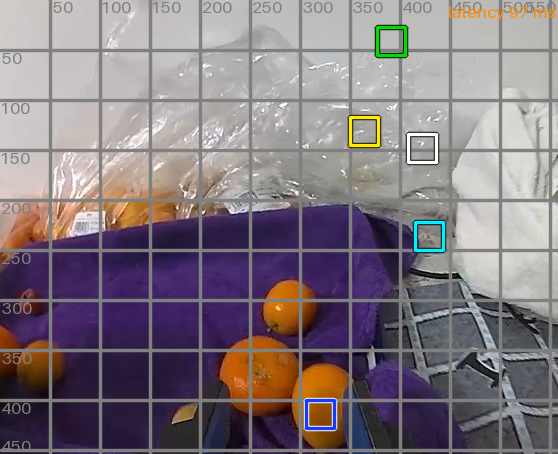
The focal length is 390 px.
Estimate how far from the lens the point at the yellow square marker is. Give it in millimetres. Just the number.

369

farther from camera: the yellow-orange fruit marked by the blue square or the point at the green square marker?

point at the green square marker

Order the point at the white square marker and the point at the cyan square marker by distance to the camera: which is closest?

point at the cyan square marker

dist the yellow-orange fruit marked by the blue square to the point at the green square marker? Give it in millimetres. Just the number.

364

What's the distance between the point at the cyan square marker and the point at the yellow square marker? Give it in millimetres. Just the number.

125

